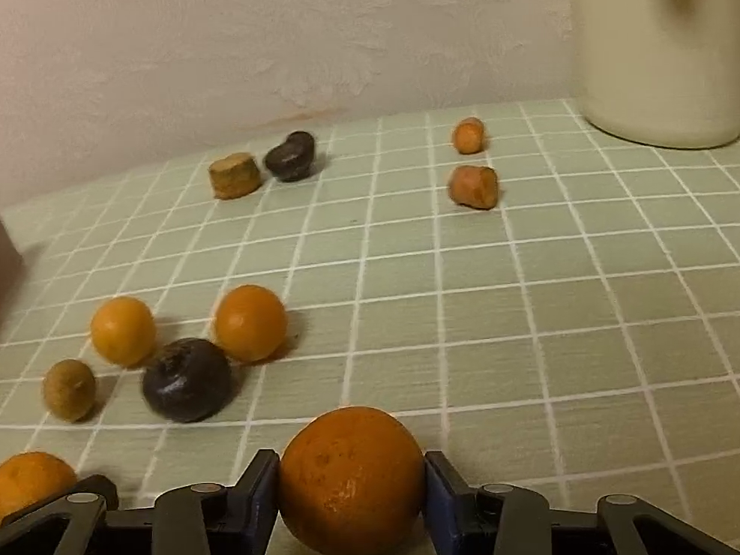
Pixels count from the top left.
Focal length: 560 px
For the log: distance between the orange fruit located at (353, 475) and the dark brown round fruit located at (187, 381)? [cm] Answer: 11.6 cm
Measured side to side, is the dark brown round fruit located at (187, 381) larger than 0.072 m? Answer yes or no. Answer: No
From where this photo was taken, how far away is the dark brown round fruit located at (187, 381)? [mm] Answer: 215 mm
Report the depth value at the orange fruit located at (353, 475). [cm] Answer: 11.9 cm
